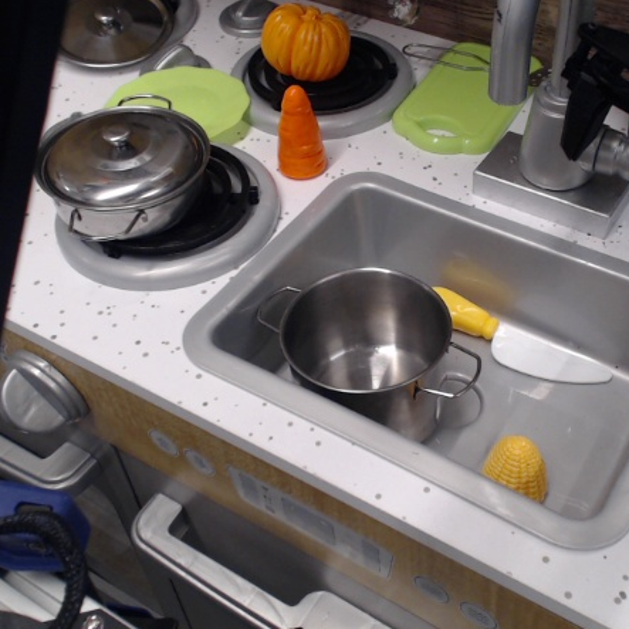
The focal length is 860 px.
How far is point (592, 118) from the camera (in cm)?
44.6
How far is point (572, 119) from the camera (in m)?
0.445
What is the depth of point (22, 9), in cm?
12.9
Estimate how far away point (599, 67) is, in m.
0.426
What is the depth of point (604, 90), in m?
0.425
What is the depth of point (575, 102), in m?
0.436
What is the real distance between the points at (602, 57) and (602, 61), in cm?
0.3
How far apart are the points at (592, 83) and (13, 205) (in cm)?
32.9
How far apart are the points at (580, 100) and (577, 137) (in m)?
0.023
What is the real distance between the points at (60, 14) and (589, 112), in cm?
33.6
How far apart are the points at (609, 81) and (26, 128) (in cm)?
33.9
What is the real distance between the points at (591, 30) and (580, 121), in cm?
4.6
